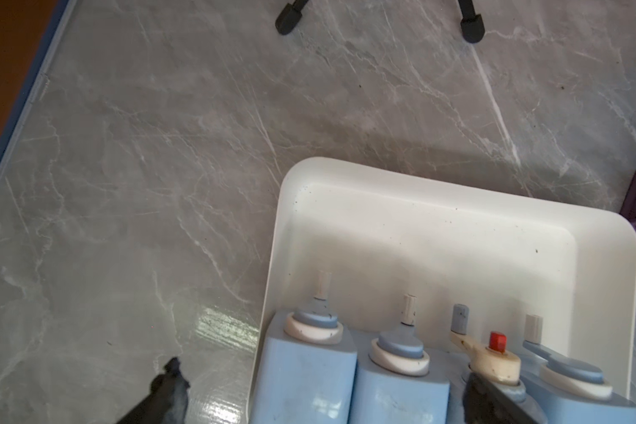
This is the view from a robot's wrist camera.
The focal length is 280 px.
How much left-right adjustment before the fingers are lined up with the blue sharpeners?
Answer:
0.013 metres left
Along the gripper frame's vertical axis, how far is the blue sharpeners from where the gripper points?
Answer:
0.054 metres down
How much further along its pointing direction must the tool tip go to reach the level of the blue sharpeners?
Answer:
0.035 metres
